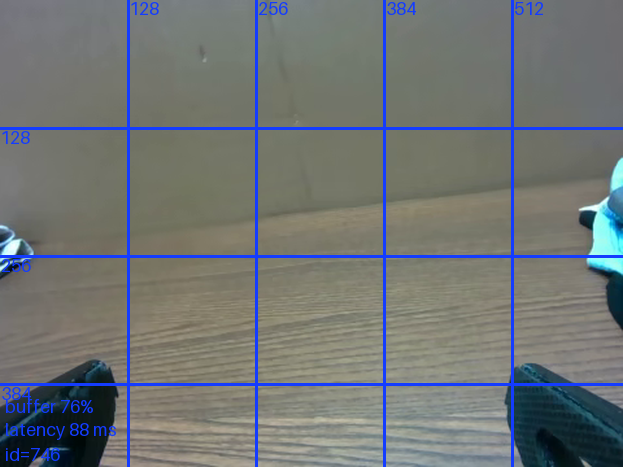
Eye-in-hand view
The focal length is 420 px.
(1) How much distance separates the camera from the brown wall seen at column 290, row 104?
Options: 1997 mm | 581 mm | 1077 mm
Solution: 581 mm
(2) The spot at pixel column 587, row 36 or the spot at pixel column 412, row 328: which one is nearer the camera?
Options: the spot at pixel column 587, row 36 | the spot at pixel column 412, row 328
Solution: the spot at pixel column 412, row 328
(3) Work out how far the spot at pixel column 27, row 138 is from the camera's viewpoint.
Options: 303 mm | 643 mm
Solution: 643 mm
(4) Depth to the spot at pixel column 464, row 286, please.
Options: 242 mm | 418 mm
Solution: 418 mm
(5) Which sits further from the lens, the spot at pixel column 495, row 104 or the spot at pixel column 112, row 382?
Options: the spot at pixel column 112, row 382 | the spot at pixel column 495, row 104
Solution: the spot at pixel column 495, row 104
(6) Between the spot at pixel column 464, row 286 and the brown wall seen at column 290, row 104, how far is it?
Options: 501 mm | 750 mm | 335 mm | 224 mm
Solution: 335 mm
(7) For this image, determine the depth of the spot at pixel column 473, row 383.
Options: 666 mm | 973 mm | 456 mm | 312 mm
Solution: 312 mm
